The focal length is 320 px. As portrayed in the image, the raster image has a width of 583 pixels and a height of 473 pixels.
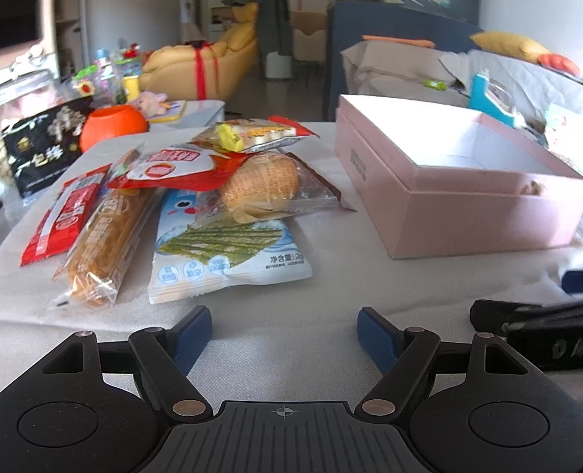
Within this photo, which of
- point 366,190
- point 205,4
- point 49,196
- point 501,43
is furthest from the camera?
point 205,4

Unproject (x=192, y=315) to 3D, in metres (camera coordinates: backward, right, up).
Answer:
(-0.126, -0.041, -0.033)

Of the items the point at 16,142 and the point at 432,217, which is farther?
the point at 16,142

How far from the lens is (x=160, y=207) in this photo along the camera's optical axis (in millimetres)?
237

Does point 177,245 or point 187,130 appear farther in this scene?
point 187,130

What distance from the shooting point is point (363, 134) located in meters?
0.256

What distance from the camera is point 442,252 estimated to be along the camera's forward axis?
20.5cm

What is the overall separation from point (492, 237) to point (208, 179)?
19.9cm

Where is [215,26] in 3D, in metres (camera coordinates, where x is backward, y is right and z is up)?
(-4.655, -1.302, 3.701)

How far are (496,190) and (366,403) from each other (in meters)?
0.180

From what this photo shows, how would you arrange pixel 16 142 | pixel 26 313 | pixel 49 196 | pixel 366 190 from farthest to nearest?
pixel 16 142, pixel 49 196, pixel 366 190, pixel 26 313

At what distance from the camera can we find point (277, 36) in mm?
1590

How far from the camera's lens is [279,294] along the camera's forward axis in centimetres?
17.7

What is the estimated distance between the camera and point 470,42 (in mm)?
1470

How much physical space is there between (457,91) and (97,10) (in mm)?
3151

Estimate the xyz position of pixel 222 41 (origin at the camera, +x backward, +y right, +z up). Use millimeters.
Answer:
(-1723, -428, 1233)

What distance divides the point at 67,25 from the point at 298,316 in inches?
113.09

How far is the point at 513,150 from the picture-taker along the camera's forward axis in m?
0.288

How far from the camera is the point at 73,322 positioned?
5.80 inches

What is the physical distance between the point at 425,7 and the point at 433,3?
0.072m

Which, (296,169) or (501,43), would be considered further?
(501,43)

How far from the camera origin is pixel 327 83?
1.900 m
